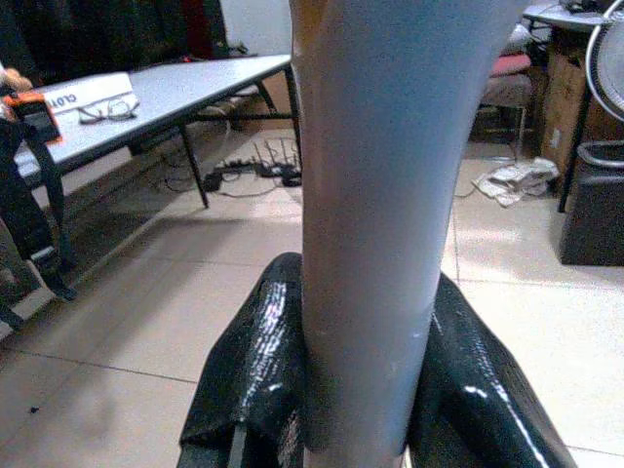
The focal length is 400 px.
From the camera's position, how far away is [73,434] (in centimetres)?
89.3

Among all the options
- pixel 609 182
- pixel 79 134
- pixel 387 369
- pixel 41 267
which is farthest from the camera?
pixel 609 182

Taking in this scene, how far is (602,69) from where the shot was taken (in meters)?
1.020

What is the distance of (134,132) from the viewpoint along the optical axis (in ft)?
2.473

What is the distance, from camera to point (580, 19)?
46.54 inches

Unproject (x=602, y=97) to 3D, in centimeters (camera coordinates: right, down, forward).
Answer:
(75.0, -35.7, 102.5)

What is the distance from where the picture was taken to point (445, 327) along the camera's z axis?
6.4 cm

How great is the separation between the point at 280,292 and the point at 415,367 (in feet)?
0.082

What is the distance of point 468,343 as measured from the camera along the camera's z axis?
0.061 meters

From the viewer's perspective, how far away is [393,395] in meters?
0.064

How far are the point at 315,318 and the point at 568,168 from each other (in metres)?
1.488

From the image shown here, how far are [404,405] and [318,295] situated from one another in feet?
0.083

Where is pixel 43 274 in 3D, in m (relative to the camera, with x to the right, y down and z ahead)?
(-0.387, 0.058, 0.560)

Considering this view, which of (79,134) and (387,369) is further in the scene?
(79,134)

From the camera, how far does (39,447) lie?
0.877m

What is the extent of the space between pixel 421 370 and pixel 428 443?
0.035 ft

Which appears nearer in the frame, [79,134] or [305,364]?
[305,364]

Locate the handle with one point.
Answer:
[375, 195]
